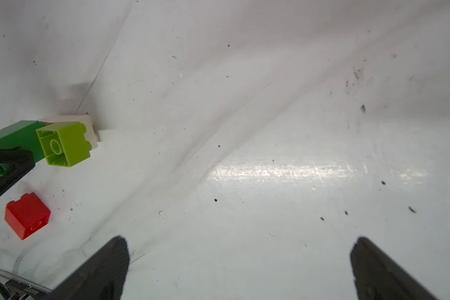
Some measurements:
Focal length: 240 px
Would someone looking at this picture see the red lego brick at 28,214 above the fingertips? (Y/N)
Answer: Y.
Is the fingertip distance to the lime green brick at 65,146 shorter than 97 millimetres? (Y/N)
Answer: N.
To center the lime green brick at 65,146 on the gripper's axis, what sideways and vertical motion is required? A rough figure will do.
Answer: Left 148 millimetres; down 22 millimetres.
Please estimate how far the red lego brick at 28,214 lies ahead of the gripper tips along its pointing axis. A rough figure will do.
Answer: 164 millimetres.
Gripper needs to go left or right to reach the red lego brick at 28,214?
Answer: Left.
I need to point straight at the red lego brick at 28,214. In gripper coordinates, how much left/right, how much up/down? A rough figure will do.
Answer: Left 282 millimetres; down 160 millimetres.
